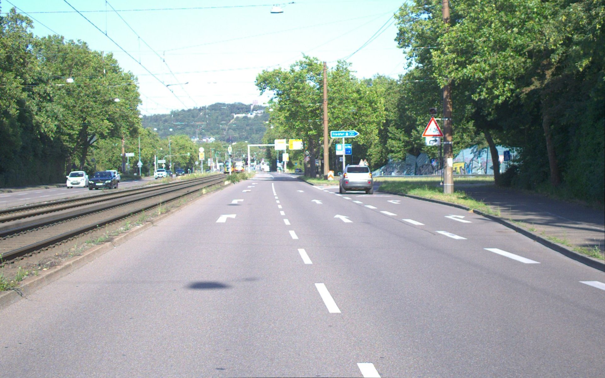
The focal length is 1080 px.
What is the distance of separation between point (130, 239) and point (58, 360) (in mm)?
13395

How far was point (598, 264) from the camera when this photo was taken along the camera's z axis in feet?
54.5

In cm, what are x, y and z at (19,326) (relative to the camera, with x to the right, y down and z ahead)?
(-262, 131, 1005)

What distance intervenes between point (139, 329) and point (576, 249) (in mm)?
10976

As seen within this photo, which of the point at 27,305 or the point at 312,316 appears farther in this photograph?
the point at 27,305

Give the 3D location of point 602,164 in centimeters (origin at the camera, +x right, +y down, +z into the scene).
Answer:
(983, -67, 3520)

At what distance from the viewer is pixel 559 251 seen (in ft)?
62.3

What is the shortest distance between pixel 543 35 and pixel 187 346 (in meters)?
40.0

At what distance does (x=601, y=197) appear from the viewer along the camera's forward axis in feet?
124

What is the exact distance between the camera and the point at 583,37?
42965mm

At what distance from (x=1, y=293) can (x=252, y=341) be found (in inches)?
139

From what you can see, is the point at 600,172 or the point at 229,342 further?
the point at 600,172

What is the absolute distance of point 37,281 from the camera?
1296 cm

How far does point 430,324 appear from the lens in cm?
1028

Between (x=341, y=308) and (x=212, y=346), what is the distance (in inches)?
107

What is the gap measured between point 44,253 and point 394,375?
419 inches

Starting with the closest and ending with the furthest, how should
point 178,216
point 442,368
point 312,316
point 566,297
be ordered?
point 442,368, point 312,316, point 566,297, point 178,216

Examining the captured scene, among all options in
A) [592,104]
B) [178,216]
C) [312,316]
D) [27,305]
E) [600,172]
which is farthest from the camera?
[592,104]

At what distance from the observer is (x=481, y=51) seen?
50.8m

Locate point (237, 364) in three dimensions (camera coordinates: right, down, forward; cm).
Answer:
(-48, 135, 816)

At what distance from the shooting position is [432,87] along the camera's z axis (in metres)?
67.2

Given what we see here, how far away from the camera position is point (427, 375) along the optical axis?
7817 mm

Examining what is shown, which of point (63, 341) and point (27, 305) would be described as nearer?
point (63, 341)
